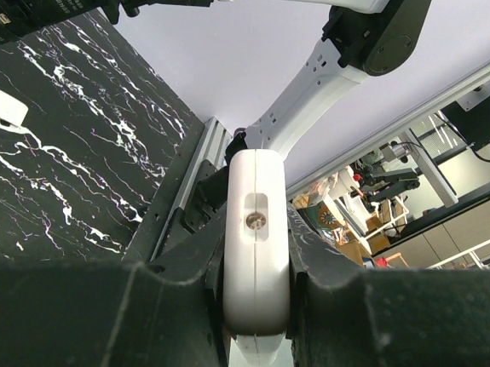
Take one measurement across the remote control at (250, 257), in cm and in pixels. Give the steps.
True size: about 1.6 cm
Endpoints: (224, 257), (288, 257)
Apparent size = 288 - 224 = 64 px
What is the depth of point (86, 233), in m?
0.355
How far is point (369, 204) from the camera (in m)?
1.487
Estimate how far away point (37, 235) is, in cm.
30.9
